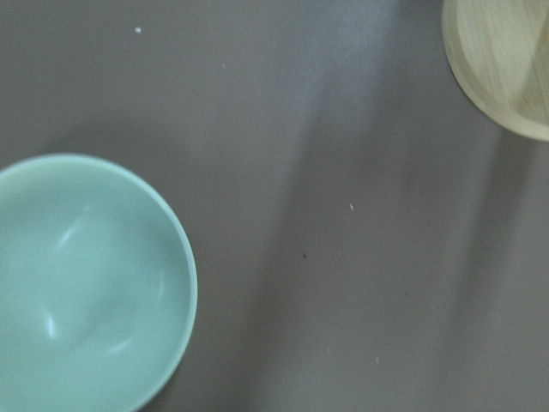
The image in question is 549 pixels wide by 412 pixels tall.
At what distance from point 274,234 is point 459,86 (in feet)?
0.520

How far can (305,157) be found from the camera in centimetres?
26.1

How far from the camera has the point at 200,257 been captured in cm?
25.7

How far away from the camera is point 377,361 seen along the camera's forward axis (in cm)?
25.3

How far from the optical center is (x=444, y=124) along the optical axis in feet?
0.863

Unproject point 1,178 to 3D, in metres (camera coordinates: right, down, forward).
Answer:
(-0.143, -0.013, 0.206)

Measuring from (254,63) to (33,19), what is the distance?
153 mm

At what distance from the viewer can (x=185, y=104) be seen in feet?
0.864

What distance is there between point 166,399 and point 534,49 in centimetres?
32.7

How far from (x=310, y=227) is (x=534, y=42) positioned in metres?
0.190

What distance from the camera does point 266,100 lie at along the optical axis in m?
0.264

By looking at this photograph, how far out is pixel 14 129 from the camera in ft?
0.860

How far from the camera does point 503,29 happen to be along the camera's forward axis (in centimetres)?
25.8

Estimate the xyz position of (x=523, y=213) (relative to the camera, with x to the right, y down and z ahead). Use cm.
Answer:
(16.3, 0.6, 25.9)

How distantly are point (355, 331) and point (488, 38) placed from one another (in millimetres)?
209

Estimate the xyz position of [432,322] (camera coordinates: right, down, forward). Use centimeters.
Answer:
(10.1, 7.6, 25.5)

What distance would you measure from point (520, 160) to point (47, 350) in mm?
323

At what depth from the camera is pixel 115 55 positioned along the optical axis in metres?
0.266
